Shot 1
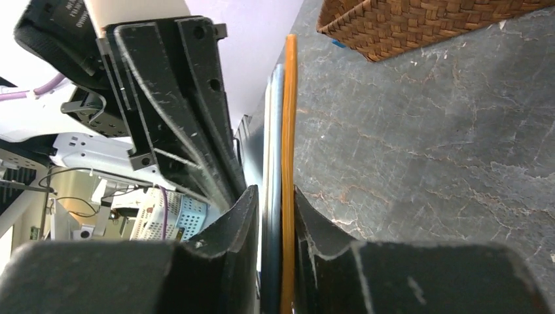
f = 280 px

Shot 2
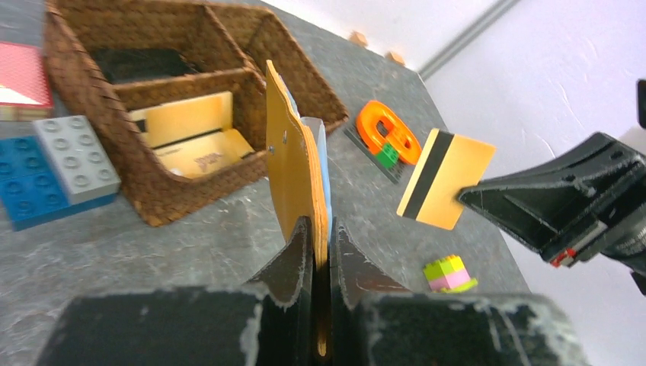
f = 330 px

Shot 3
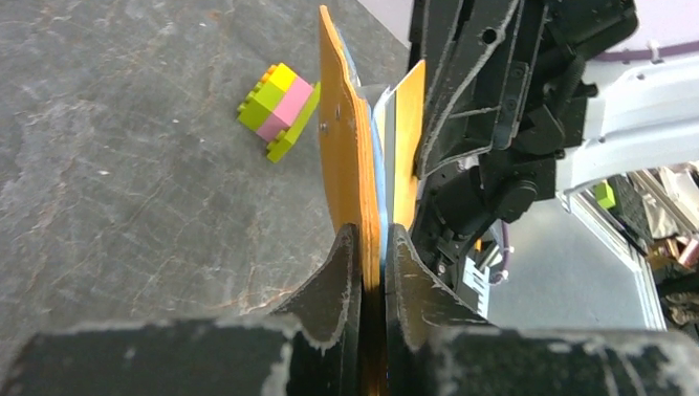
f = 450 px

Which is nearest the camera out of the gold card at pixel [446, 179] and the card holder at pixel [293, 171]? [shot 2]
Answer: The card holder is nearer.
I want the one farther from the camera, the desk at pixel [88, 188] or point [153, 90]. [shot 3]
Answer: point [153, 90]
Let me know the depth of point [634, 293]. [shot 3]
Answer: Around 77.0 cm.
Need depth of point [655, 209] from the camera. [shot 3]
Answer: Maybe 117.5 cm.
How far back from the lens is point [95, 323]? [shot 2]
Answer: The camera is 3.1 cm from point [95, 323].
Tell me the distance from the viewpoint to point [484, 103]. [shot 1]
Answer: It's 19.6 cm away.
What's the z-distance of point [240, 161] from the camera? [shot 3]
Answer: Roughly 37.8 cm.
